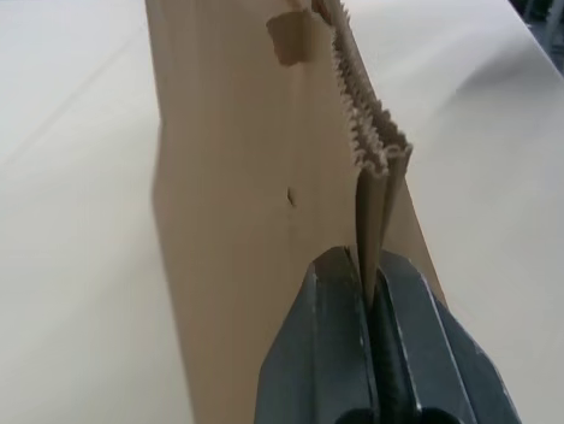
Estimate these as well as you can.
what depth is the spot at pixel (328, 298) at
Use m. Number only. 0.070
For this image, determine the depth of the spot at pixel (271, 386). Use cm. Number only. 6.2
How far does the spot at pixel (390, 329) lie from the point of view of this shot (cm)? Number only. 6.6
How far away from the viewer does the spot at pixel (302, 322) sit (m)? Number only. 0.068
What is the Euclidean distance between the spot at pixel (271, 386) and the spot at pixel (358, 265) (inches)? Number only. 0.9
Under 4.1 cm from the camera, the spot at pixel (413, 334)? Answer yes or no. No.
